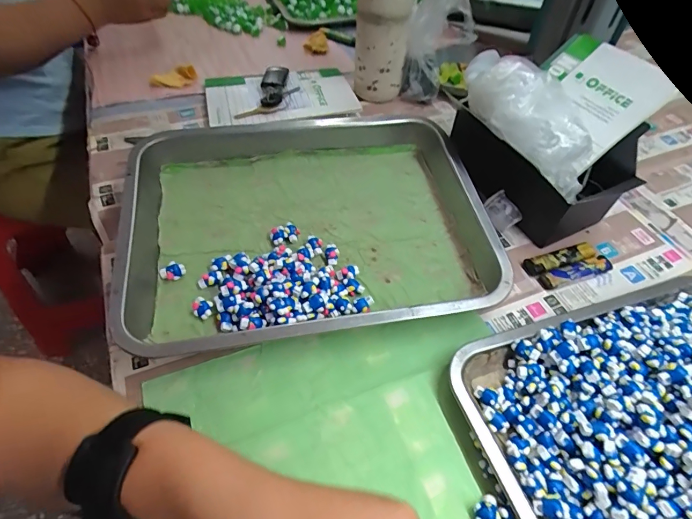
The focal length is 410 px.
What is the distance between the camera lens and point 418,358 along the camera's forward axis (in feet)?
1.189

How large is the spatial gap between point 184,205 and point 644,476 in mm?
473

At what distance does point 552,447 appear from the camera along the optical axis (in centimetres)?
31.2

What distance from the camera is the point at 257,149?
49.9 centimetres

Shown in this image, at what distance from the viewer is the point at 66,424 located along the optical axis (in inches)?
9.40

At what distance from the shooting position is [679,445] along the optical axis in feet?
0.940

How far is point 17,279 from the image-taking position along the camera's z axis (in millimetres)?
1016

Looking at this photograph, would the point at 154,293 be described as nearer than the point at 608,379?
No

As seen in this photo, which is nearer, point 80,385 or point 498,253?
point 80,385

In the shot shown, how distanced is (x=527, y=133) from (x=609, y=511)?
328 mm

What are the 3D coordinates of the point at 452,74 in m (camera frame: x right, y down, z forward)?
(0.160, -0.278, 0.616)

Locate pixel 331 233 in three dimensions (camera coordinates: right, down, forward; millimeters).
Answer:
(-16, -28, 449)

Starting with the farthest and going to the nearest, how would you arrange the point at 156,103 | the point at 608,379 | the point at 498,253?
the point at 156,103, the point at 498,253, the point at 608,379

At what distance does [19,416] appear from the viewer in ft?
0.757

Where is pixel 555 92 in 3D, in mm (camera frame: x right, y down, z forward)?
(212, -169, 416)

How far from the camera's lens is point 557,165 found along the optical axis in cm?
41.5

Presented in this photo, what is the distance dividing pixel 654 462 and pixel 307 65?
26.97 inches

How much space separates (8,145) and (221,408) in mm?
866

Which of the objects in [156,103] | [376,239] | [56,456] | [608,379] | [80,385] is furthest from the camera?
[156,103]

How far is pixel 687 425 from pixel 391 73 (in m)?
0.482

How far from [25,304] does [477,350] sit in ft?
3.868

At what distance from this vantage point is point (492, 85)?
16.57 inches
